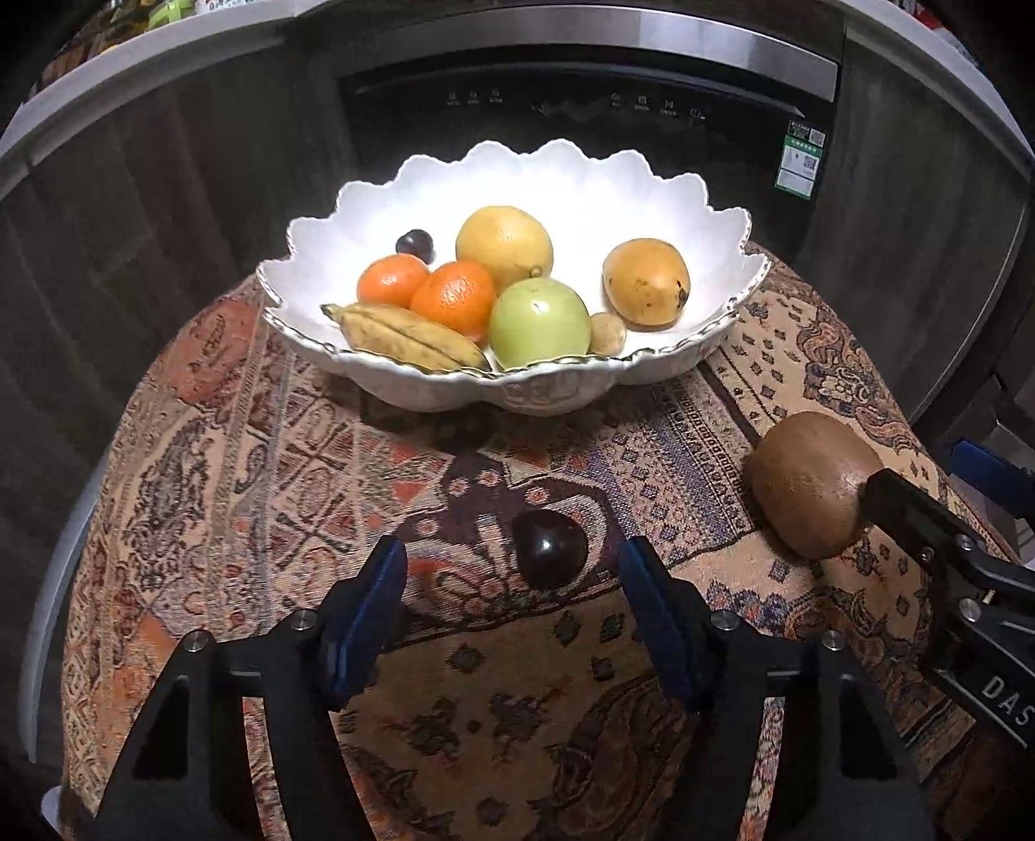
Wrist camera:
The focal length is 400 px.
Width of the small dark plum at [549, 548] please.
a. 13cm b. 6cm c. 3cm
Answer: c
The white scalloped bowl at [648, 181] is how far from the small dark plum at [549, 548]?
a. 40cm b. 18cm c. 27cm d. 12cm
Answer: c
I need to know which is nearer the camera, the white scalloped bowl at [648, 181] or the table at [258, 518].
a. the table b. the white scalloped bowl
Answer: a
